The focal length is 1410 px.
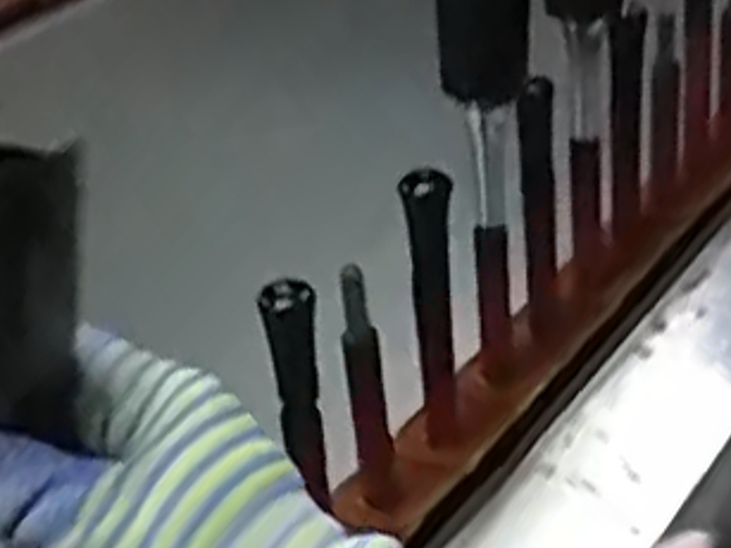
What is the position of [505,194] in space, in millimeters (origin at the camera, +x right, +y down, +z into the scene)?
(68, -39, 681)

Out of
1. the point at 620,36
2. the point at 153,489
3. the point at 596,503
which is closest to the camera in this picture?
the point at 153,489

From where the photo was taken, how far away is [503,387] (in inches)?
28.14

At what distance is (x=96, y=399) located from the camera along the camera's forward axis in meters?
0.37

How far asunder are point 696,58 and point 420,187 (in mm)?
292

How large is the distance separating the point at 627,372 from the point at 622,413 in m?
0.04

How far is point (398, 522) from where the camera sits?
633 mm

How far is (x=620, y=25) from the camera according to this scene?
74.1 cm

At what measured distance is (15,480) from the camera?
36.1 cm

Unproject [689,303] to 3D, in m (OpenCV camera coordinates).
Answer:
(0.182, 0.017, 0.787)

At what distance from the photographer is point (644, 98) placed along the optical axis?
0.80 metres

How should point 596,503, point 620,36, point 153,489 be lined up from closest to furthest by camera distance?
point 153,489 → point 596,503 → point 620,36

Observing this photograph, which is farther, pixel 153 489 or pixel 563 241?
pixel 563 241

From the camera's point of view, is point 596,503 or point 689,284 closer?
point 596,503

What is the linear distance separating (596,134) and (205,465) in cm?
44.6

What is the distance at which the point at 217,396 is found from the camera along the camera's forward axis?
1.228 feet

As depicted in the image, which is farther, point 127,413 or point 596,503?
point 596,503

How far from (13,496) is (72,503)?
16 mm

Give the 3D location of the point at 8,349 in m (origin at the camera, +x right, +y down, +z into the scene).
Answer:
(-0.089, 0.019, 0.356)

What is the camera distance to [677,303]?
2.582 ft

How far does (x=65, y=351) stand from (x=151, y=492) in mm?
45

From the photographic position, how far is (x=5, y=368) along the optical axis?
358 millimetres

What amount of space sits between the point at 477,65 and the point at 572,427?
20.0cm
